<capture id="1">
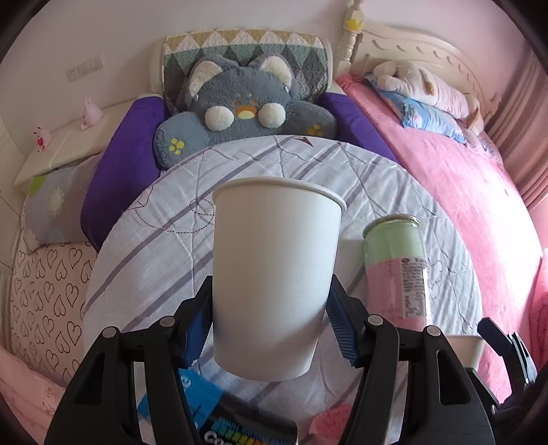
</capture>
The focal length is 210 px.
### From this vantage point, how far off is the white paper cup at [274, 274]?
8.3 cm.

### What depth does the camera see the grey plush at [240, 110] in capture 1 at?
63.2 cm.

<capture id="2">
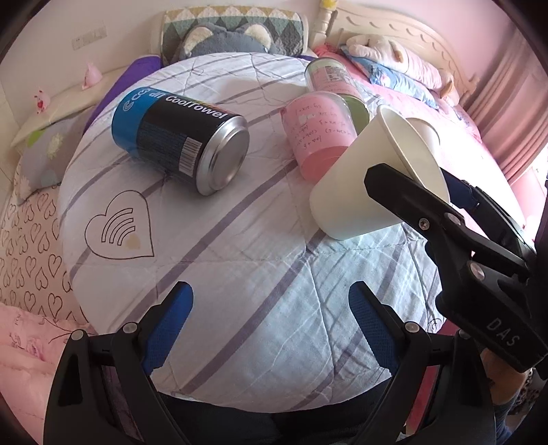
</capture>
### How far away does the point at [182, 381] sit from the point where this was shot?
10.2 cm.

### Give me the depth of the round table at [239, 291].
13.2 cm.

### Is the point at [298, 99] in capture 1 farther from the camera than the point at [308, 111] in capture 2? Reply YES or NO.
YES.

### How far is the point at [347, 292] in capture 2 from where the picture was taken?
14.3 cm.

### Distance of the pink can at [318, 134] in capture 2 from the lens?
14.8 cm.

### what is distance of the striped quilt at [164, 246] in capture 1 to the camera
20.3 cm.

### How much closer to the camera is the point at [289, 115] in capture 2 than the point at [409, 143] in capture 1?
45.1 cm.

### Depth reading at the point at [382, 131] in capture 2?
8.5 cm.

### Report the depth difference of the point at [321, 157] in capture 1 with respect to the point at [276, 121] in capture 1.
-36.6 cm.

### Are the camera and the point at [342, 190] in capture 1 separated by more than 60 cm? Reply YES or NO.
NO.

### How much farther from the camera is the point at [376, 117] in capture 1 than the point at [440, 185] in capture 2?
57.6 cm.

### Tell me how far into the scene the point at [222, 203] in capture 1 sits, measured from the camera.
9.4 cm.

